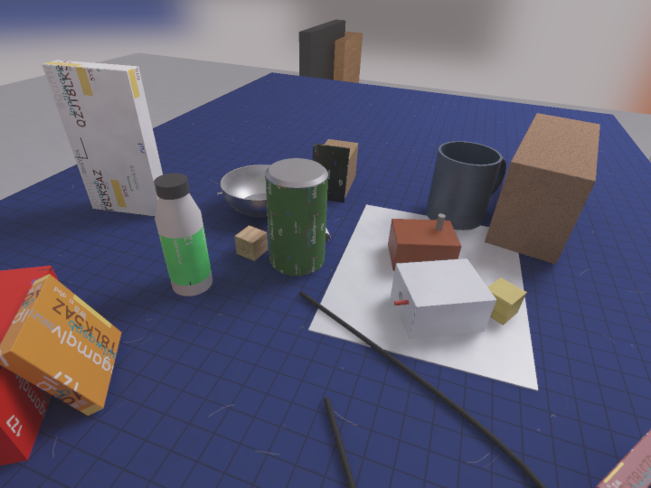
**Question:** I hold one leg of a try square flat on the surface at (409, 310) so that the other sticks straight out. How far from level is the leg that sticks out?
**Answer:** 0°

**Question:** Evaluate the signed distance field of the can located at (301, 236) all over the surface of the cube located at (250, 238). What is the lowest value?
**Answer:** 1.1cm

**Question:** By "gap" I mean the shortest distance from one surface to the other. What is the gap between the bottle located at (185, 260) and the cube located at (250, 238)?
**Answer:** 4.6cm

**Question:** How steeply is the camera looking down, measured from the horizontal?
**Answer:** 36°

